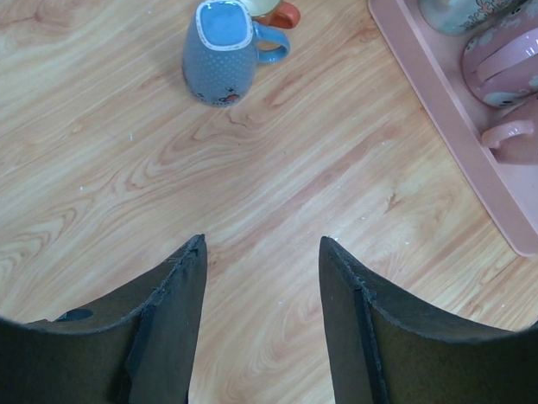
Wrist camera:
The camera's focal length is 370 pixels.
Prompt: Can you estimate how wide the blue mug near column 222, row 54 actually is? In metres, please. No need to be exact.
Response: ~0.07 metres

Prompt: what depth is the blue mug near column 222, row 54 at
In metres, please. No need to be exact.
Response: ~0.28 metres

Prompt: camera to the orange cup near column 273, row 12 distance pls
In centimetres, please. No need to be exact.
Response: ~33 centimetres

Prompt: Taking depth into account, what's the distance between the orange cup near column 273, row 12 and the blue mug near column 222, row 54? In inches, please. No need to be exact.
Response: ~3 inches

